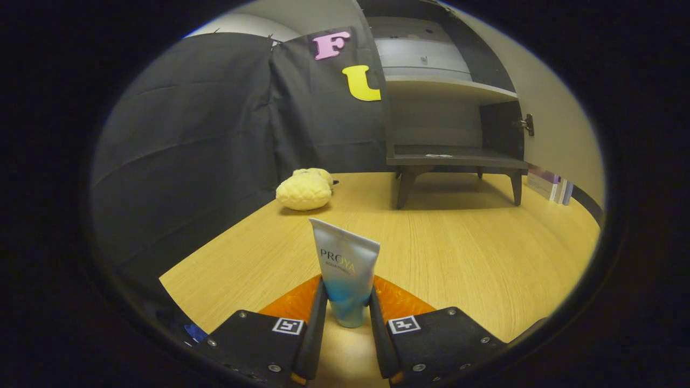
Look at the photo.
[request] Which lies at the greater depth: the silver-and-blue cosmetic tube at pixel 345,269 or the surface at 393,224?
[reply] surface at 393,224
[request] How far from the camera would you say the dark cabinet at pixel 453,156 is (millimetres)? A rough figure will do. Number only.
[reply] 316
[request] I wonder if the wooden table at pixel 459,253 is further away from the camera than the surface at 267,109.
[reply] no
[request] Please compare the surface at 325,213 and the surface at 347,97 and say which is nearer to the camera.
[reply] surface at 325,213
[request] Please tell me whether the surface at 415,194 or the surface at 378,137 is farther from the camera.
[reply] surface at 378,137
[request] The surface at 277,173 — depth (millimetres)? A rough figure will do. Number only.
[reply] 844
